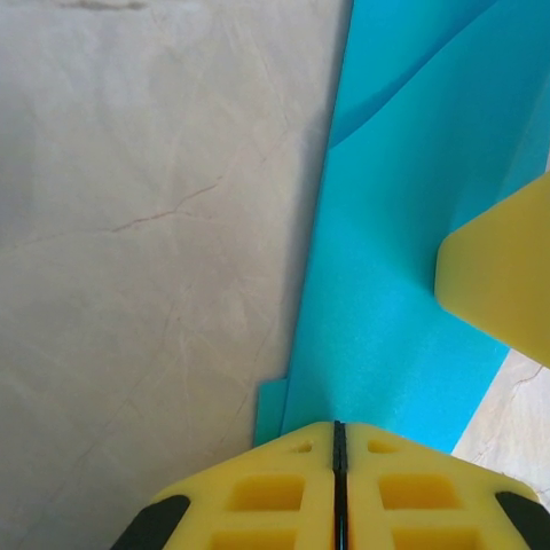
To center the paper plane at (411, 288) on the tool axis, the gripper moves 1.7 centimetres right and 2.4 centimetres up.
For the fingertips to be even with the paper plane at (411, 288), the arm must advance 2.4 centimetres.
